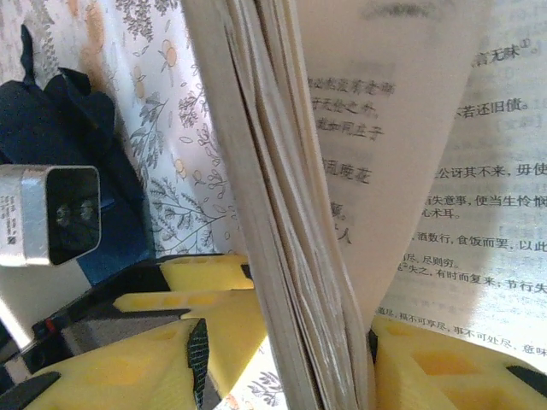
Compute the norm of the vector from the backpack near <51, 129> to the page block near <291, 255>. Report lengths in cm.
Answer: Estimated: 26.3 cm.
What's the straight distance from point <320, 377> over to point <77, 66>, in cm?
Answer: ~32.0 cm
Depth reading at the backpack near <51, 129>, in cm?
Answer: 25.3 cm or so.
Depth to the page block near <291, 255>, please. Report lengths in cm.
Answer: I'd estimate 6.9 cm.
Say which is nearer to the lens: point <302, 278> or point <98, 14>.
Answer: Point <302, 278>.
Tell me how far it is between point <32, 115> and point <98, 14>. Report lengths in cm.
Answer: My estimate is 9.3 cm.
